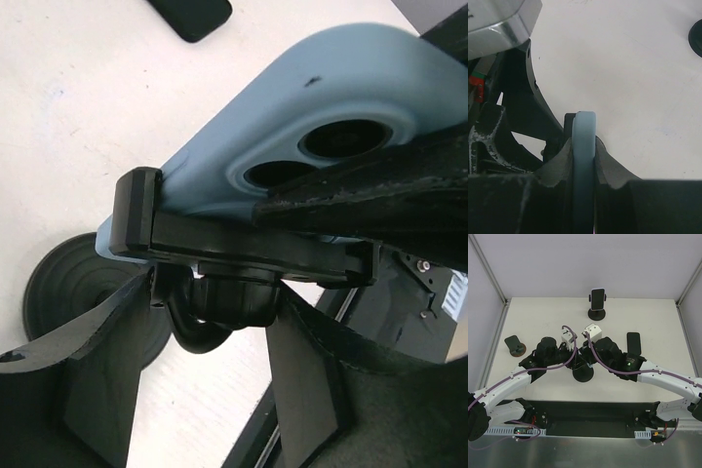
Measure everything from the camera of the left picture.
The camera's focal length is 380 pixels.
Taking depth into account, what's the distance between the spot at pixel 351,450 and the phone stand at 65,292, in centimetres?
24.7

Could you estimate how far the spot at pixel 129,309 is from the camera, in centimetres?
10.8

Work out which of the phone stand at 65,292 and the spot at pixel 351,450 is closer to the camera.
spot at pixel 351,450

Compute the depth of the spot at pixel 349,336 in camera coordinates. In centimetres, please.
8.8

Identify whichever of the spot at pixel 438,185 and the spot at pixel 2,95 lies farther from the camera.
spot at pixel 2,95

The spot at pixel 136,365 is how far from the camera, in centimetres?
11.7

